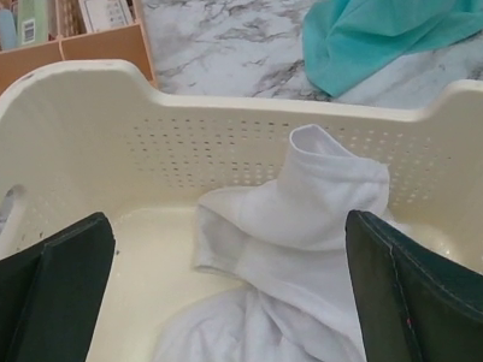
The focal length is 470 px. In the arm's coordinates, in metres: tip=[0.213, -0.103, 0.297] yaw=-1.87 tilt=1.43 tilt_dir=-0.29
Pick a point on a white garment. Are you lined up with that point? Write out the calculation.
White garment: pixel (266, 355)
Spot straight below the gripper: (253, 354)
Offset right in the image: about 0.010 m
Offset up in the image: about -0.001 m
Image right, in the arm's axes = (cos(yaw), sin(yaw)) = (cos(-1.87), sin(-1.87)) = (-0.295, -0.956)
Image up, in the arm's axes = (-sin(yaw), cos(yaw)) = (0.956, -0.295)
Move = offset right * image right + offset up * image up = 0.010 * (-0.295, -0.956) + (-0.001) * (0.956, -0.295) = (-0.004, -0.009) m
Target = tip + move = (0.213, -0.103) + (-0.004, -0.009) = (0.209, -0.112) m
Length of the move = sqrt((-0.004)^2 + (-0.009)^2) = 0.010 m
Lined up (within 0.02 m)? 0.010 < 0.02, so yes
